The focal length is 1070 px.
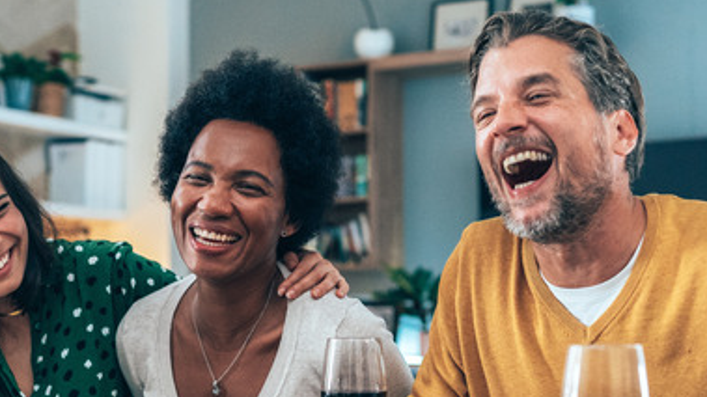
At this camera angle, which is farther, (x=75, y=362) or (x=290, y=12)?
(x=290, y=12)

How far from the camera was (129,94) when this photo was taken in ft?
22.0

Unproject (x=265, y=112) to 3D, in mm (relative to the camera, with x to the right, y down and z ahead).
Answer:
(-199, -193, 2424)

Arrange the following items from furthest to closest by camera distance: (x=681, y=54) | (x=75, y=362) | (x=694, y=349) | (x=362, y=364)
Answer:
(x=681, y=54), (x=75, y=362), (x=694, y=349), (x=362, y=364)

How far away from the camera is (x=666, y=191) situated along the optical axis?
5.42 m

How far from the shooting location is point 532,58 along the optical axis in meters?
2.07

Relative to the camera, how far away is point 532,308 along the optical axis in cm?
202

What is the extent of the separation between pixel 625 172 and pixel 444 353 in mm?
508

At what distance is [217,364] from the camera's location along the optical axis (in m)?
2.30

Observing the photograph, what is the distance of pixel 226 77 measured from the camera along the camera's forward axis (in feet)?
8.25

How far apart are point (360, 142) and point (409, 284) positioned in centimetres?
97

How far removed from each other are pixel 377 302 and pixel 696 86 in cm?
194

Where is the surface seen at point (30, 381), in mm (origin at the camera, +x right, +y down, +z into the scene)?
(-713, 403, 2295)

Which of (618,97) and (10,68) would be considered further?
(10,68)

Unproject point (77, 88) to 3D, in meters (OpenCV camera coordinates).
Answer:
(-1.65, -0.66, 6.33)

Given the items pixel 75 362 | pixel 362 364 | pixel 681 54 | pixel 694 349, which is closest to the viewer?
pixel 362 364

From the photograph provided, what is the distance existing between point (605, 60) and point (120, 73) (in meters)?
5.06

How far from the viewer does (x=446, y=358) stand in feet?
6.65

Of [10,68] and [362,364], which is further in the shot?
[10,68]

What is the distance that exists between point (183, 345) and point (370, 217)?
3.64m

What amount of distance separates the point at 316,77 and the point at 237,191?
399 cm

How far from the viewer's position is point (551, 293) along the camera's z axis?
2015mm

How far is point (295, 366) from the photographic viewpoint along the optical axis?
2178 millimetres
